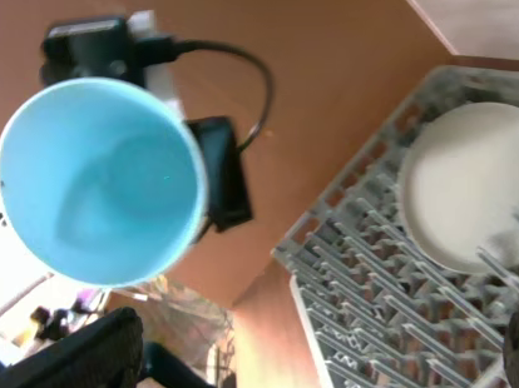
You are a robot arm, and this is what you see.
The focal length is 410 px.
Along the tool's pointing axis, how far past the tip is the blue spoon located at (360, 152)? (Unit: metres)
I'd need a view that shows the blue spoon, and this one doesn't.
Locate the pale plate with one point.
(484, 183)
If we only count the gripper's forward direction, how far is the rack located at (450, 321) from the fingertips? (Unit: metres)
0.296 m
